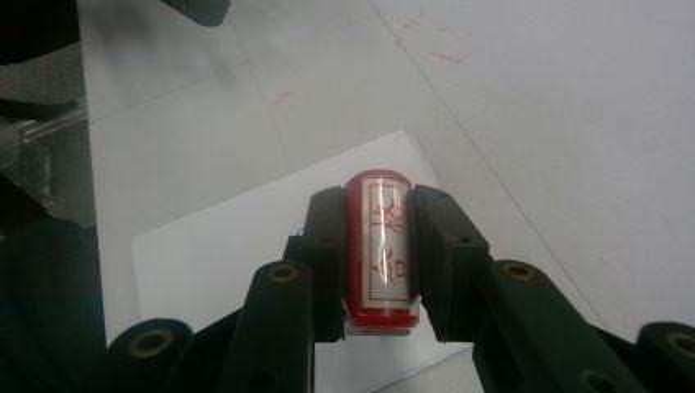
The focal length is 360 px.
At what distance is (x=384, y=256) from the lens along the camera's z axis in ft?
0.291

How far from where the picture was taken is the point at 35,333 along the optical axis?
0.828ft

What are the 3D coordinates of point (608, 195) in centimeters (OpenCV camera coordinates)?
(12.3, 0.0, 16.6)

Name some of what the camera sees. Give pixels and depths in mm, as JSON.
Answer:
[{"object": "red stamp", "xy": [381, 246], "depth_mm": 90}]

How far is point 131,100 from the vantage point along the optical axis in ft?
0.736

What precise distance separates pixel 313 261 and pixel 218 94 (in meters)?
0.178

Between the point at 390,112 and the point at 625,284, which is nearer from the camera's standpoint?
the point at 625,284

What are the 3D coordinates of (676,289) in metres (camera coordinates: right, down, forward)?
(0.135, 0.038, 0.145)

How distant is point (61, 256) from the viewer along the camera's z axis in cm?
28.5

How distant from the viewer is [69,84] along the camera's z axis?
1.112 meters

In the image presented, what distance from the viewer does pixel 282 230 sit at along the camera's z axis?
6.81 inches

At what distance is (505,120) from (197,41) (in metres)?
0.205

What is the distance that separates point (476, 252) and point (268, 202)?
0.127m

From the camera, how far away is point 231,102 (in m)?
0.216

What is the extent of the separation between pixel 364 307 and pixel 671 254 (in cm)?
15.0

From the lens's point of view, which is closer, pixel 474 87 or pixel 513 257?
pixel 513 257

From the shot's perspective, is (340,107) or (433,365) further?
(340,107)

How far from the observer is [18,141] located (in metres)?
1.049
